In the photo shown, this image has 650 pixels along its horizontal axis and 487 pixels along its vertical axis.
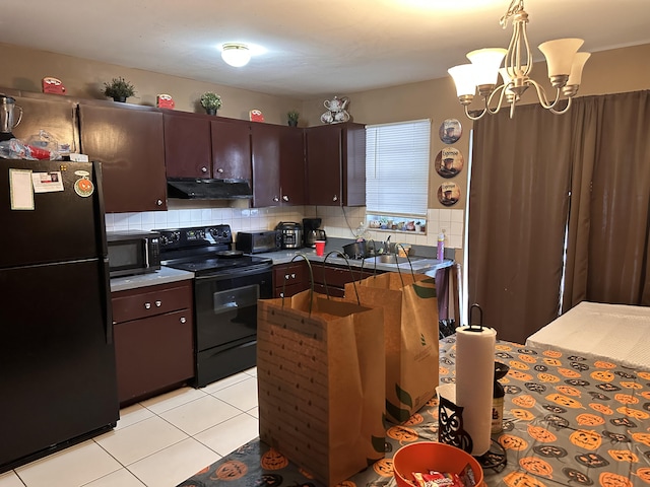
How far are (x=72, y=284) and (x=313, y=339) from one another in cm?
206

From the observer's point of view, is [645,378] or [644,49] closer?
[645,378]

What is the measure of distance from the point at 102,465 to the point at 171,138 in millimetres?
2255

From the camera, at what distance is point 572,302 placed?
124 inches

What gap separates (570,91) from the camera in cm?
172

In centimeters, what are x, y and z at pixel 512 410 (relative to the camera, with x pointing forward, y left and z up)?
(134, -56, -50)

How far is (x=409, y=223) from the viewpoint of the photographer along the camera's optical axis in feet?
13.4

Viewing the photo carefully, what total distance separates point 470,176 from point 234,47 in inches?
81.4

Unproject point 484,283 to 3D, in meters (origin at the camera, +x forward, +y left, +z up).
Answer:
(3.58, -1.29, -0.32)

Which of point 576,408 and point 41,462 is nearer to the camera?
point 576,408

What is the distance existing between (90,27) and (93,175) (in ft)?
2.84

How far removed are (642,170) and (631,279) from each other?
710 mm

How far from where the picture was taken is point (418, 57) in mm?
3145

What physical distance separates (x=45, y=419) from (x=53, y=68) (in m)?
2.29

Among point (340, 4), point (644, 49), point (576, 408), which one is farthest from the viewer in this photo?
point (644, 49)

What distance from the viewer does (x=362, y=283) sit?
4.40 feet

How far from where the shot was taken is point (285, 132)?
4262 millimetres

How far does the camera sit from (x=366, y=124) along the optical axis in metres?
4.28

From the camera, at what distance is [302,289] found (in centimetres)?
403

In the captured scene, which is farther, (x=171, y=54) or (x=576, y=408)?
(x=171, y=54)

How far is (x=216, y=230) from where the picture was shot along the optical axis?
13.3 ft

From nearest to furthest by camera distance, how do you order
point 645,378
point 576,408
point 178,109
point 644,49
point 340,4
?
point 576,408, point 645,378, point 340,4, point 644,49, point 178,109

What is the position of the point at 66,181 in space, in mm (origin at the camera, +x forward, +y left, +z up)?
(2418, 1404, 339)
